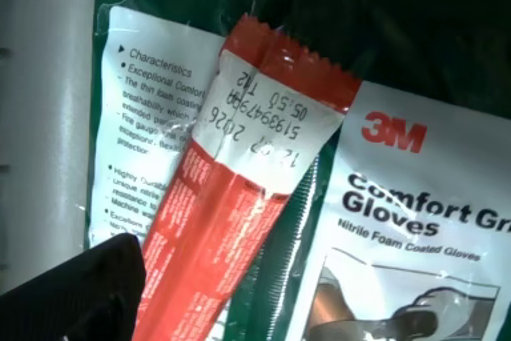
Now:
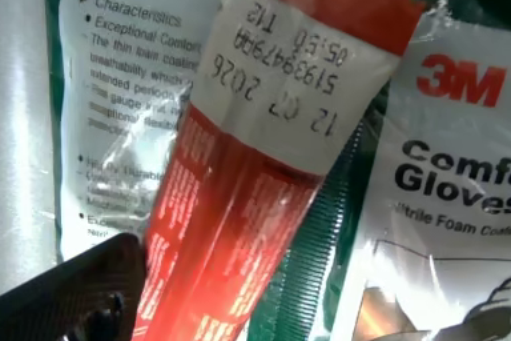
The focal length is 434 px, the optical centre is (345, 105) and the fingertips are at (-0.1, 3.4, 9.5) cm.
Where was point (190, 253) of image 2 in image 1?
[187, 243]
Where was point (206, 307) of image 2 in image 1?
[198, 285]
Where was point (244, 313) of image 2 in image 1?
[227, 292]
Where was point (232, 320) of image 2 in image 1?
[217, 296]
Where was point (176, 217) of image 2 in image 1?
[174, 220]
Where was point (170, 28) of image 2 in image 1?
[183, 78]
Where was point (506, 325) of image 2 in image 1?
[430, 327]
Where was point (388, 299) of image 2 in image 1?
[337, 293]
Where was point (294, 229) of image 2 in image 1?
[266, 232]
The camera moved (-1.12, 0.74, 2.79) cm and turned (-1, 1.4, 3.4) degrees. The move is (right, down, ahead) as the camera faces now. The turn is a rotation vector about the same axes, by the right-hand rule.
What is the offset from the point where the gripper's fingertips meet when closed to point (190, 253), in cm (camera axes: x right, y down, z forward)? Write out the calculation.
Same point in image 1: (187, 243)
Lens distortion: small
With the camera's turn undone = (187, 243) rotated by (1, -1.4, -3.4) degrees = (184, 245)
Shift in y = 245 - 253 = -8 px, too small to triangulate
Depth ~ 8.6 cm
Right of the camera = (x - centre x) * depth / focal length = (190 - 345) * 8.6 / 434 = -3.1 cm
Down from the camera = (y - centre y) * depth / focal length = (253 - 105) * 8.6 / 434 = 2.9 cm
From the fingertips = (right, down, depth) - fingertips = (-3.1, 2.9, 8.6) - (-0.1, 3.4, 9.5) = (-3.0, -0.5, -0.9) cm
Between the fingers? maybe
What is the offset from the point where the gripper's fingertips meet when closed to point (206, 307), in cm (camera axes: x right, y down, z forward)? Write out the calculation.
Same point in image 1: (198, 285)
Lens distortion: small
With the camera's turn undone = (198, 285) rotated by (1, -1.4, -3.4) degrees = (198, 286)
Shift in y = 286 - 307 = -21 px
Pixels from centre = 286 - 105 = 181 px
Depth = (focal length * move down - pixels from centre * move ahead) / shift = (434 * 0.74 - 181 * 2.79) / (-21) = (321.16 - 504.99) / (-21) = -183.83 / (-21) = 8.8 cm
Right of the camera = (x - centre x) * depth / focal length = (206 - 345) * 8.8 / 434 = -2.8 cm
Down from the camera = (y - centre y) * depth / focal length = (307 - 105) * 8.8 / 434 = 4.1 cm
From the fingertips = (right, down, depth) - fingertips = (-2.8, 4.1, 8.8) - (-0.1, 3.4, 9.5) = (-2.7, 0.7, -0.7) cm
Between the fingers? maybe
